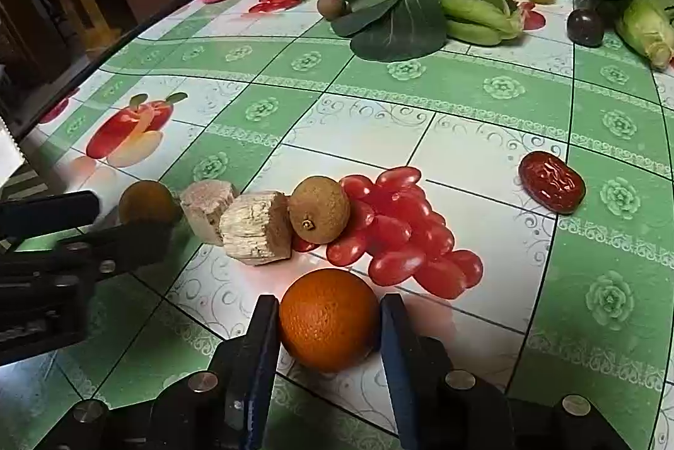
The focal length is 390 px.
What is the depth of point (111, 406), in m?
0.127
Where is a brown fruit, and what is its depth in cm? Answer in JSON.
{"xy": [145, 201], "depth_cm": 16.8}
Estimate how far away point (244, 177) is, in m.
0.190
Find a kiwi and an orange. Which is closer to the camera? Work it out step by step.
Kiwi: at (317, 206), depth ≈ 14.1 cm
Orange: at (327, 314), depth ≈ 10.7 cm
Compare the depths: 10.7 < 14.1
Answer: orange
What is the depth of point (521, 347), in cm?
10.9
